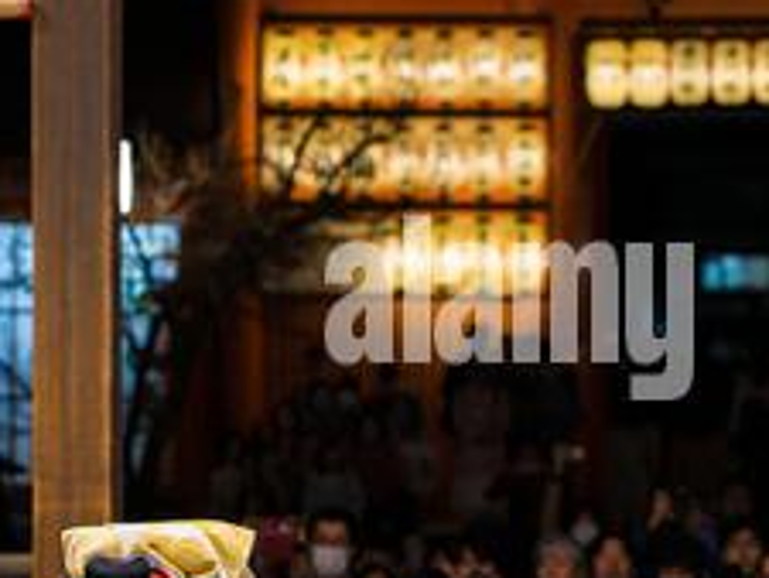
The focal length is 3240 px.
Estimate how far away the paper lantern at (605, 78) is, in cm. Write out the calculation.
Edge pixels: (604, 38), (608, 109)
Actual span ≈ 36.7 cm
Span in the image = √((608 - 604)² + (109 - 38)²) = 71 px
Depth = focal length · actual span / span in the image = 3240 · 36.7 / 71 = 1674.8 cm
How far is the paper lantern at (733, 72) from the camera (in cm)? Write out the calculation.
Edge pixels: (729, 38), (729, 106)
Actual span ≈ 34.2 cm
Span in the image = 106 - 38 = 68 px
Depth = focal length · actual span / span in the image = 3240 · 34.2 / 68 = 1629.5 cm
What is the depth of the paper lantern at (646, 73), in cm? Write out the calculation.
Edge pixels: (649, 38), (649, 108)
Actual span ≈ 35.7 cm
Span in the image = 108 - 38 = 70 px
Depth = focal length · actual span / span in the image = 3240 · 35.7 / 70 = 1652.4 cm
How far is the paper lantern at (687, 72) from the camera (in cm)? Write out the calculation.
Edge pixels: (690, 38), (690, 106)
Actual span ≈ 34.5 cm
Span in the image = 106 - 38 = 68 px
Depth = focal length · actual span / span in the image = 3240 · 34.5 / 68 = 1643.8 cm
